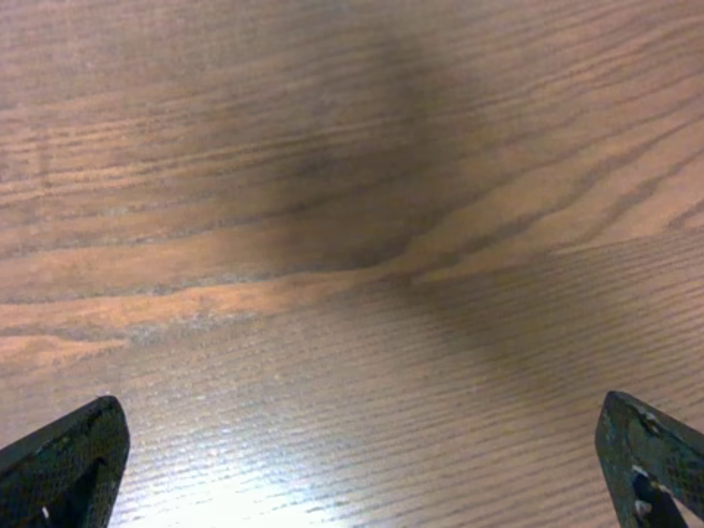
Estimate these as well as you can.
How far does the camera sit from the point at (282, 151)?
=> 0.243 meters
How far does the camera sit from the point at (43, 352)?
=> 0.218 meters
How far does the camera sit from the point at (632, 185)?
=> 0.256 meters
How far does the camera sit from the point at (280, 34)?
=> 0.254 meters
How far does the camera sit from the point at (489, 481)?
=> 0.224 meters
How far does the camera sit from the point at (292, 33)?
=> 0.254 meters
